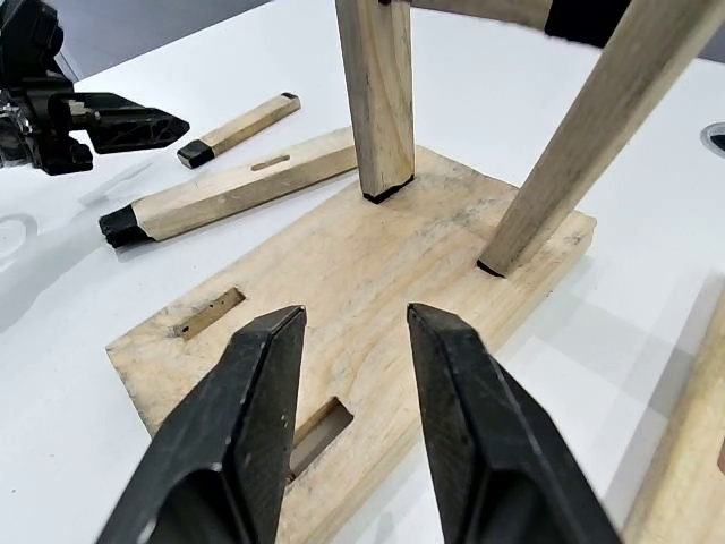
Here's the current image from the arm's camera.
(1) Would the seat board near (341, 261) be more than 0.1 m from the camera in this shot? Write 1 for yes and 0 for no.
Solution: 1
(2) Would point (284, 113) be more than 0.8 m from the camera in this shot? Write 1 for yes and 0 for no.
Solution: 0
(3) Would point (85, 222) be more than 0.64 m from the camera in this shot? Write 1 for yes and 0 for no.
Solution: 0
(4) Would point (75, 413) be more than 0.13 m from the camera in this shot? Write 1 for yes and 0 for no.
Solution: 1
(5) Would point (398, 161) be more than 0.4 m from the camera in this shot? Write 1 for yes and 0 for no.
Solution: 0
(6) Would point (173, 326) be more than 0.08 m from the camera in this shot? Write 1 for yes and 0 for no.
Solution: 1
